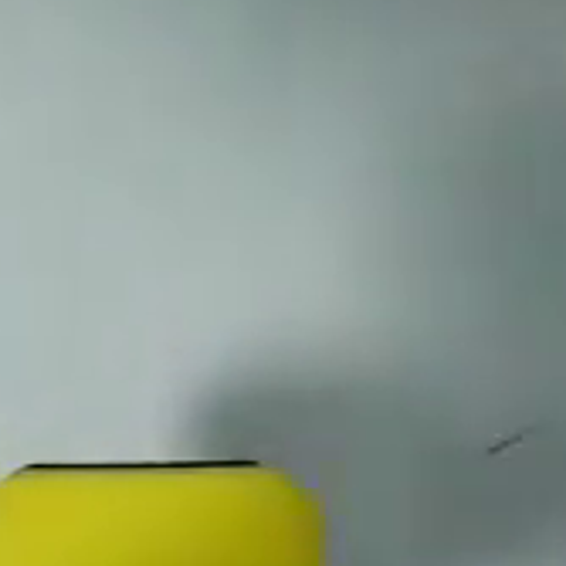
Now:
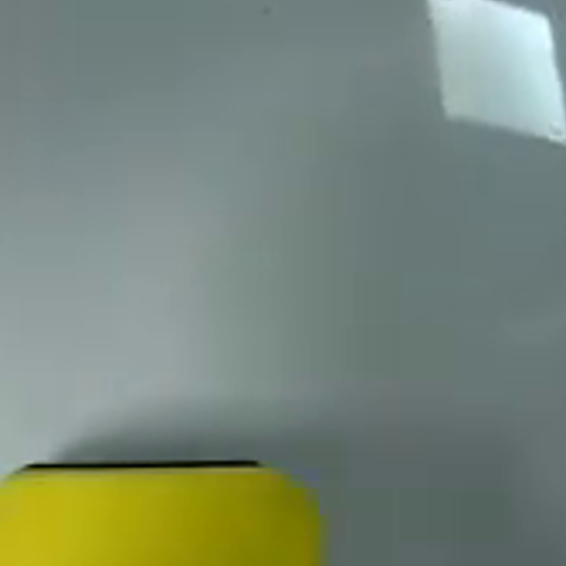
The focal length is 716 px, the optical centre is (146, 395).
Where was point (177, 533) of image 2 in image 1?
moved
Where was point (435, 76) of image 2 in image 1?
out of view
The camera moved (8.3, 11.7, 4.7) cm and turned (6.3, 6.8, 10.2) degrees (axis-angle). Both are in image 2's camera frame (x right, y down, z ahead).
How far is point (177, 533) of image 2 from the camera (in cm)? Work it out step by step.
Match in image 1: it moved, so can't triangulate
Depth ≈ 9.6 cm
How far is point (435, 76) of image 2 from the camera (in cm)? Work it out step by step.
Match in image 1: out of view, so can't triangulate
Depth ≈ 14.6 cm
